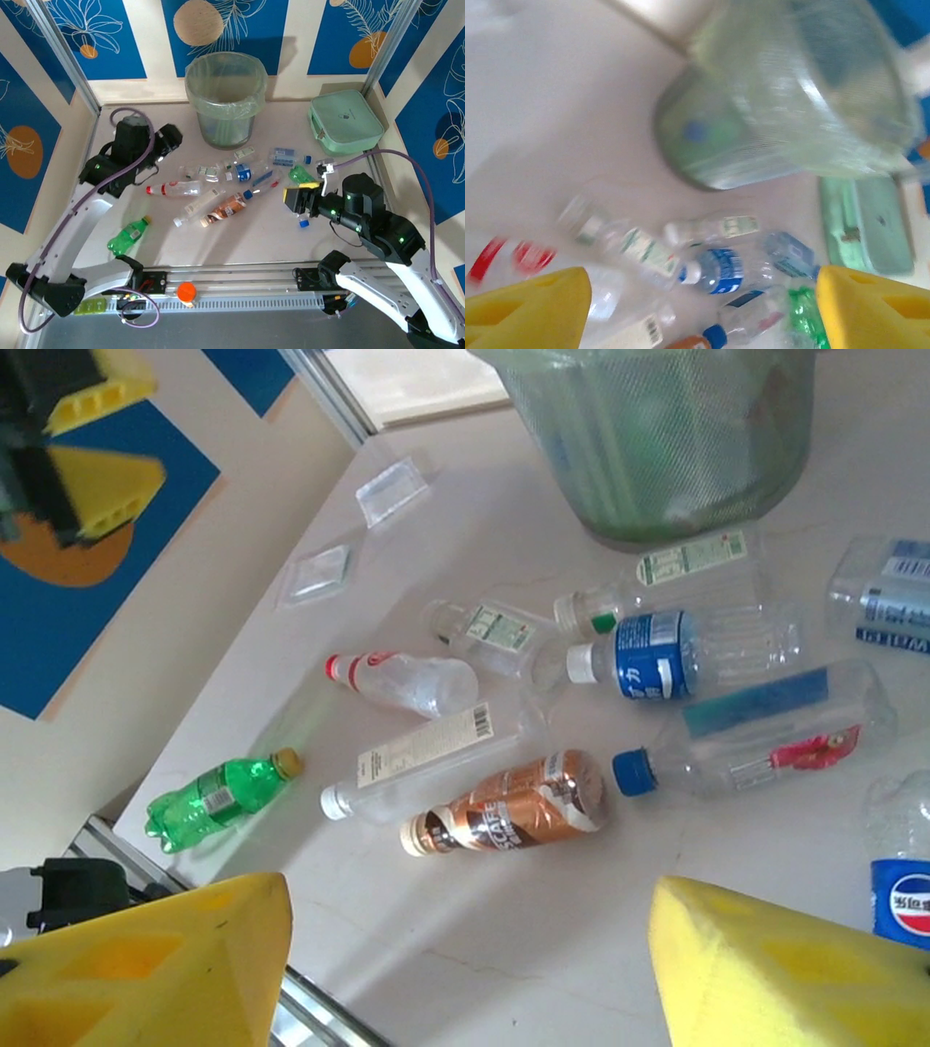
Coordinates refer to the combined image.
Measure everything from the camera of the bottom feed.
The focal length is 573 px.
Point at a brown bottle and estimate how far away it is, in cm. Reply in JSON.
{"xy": [509, 804], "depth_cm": 39.1}
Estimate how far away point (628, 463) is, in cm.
43.2
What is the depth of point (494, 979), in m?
0.39
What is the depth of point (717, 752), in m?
0.35
